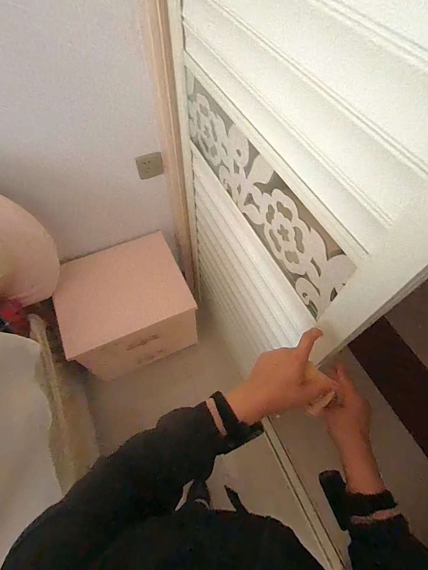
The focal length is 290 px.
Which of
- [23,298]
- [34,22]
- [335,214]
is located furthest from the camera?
[23,298]

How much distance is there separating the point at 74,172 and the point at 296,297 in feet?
2.885

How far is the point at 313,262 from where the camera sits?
465mm

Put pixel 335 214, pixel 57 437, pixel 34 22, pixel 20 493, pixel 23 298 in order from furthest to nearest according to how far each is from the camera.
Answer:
pixel 23 298
pixel 57 437
pixel 34 22
pixel 20 493
pixel 335 214

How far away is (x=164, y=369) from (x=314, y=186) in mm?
1207

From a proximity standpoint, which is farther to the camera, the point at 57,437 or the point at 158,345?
the point at 158,345

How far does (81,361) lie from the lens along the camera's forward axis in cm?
105.4

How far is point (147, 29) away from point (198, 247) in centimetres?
70.6

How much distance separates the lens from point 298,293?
0.546 meters

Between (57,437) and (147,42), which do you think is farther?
(57,437)

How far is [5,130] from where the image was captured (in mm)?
790

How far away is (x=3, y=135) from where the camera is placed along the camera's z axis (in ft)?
2.567

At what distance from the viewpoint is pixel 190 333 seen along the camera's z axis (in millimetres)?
1366

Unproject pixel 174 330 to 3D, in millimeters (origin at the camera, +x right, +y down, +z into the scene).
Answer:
(-175, 204, 1305)

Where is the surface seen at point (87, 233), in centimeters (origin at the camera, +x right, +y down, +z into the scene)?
(-51.0, -20.6, 117.8)

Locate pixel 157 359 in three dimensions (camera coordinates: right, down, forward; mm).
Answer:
(-268, 354, 1386)

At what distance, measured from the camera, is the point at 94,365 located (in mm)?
1103

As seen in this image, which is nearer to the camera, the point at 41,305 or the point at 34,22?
the point at 34,22

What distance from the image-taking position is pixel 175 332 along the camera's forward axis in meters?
1.325

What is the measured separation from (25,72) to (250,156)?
0.629m

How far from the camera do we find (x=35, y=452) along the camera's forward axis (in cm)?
63.6

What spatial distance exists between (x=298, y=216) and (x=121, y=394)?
1206 mm

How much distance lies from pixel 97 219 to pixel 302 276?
3.113 ft
